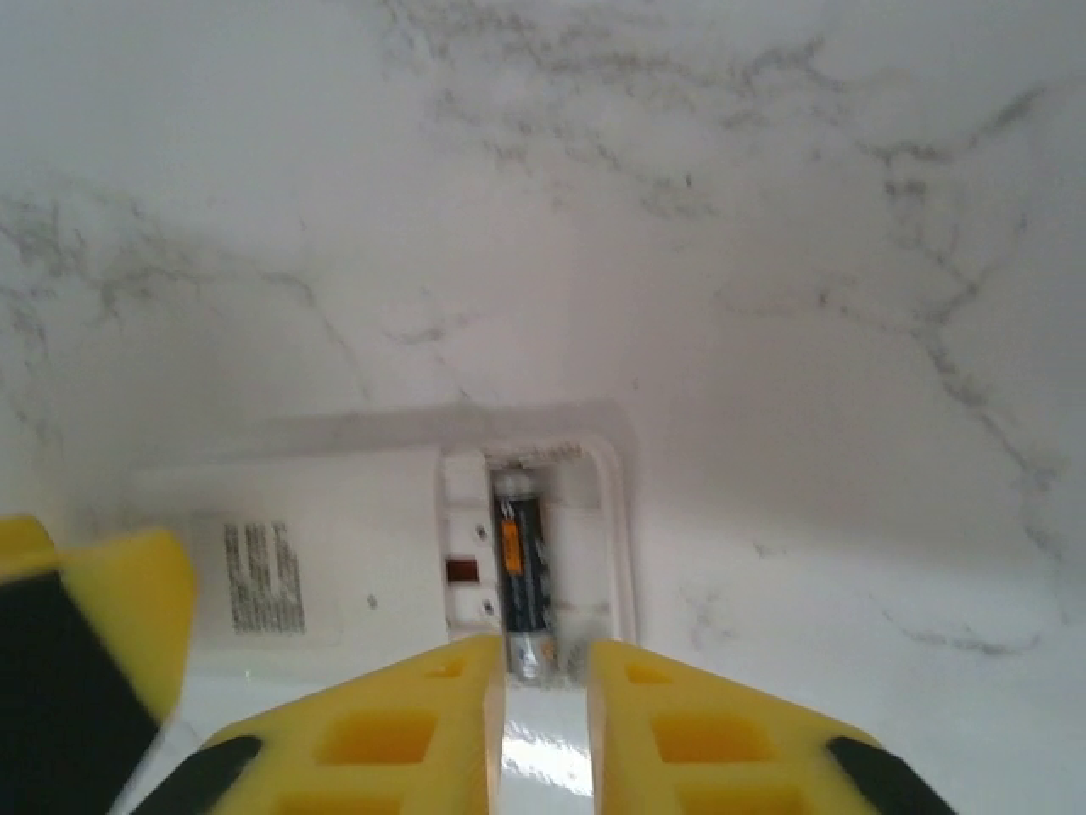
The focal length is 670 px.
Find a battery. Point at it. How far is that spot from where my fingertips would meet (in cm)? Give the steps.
Where the fingertips would meet: pixel (547, 671), depth ≈ 9.3 cm
Battery: pixel (518, 510), depth ≈ 13.7 cm
Ahead = object depth − fingertip depth = 13.7 − 9.3 = 4.4 cm
Right of the fingertips ≈ -0.6 cm
Down from the fingertips ≈ -1.6 cm
Distance = √(ahead² + right² + down²) = √(4.4² + (-0.6)² + (-1.6)²) = 4.7 cm
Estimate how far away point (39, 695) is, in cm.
10.4
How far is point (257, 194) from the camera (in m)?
0.175
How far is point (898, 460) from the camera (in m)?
0.127
